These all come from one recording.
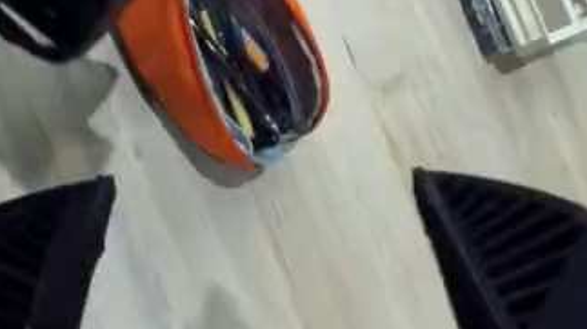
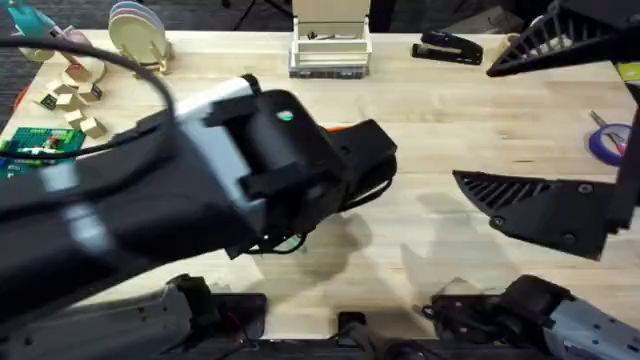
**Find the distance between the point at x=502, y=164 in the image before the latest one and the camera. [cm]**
64.4 centimetres

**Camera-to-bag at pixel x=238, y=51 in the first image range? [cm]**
52.1 centimetres

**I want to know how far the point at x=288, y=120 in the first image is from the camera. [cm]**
51.9 centimetres

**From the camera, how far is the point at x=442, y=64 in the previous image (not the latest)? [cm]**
63.7 centimetres

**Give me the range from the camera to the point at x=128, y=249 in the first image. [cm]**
50.0 centimetres

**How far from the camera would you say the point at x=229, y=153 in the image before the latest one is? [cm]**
50.6 centimetres

